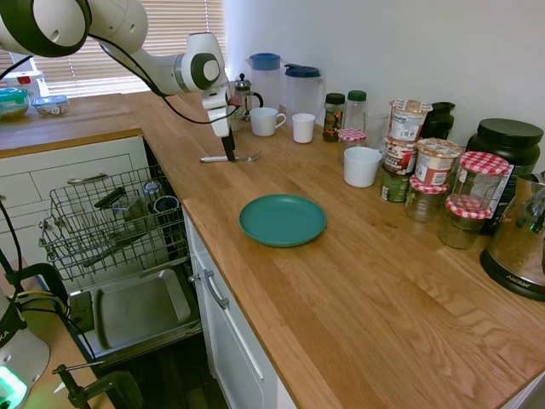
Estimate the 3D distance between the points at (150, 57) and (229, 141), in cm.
29.2
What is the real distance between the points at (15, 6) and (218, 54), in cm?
51.2
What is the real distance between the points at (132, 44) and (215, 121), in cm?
29.6
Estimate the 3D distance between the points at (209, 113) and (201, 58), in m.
0.141
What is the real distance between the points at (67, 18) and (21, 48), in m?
0.087
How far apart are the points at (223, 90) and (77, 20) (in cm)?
46.1
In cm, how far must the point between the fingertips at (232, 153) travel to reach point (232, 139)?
5.1
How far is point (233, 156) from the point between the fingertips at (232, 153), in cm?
5.2
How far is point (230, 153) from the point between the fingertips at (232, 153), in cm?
5.6
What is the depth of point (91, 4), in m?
0.520
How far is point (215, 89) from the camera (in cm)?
88.7
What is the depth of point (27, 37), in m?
0.425
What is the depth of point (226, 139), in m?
0.948
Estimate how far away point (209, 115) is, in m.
0.875
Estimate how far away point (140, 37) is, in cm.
61.5
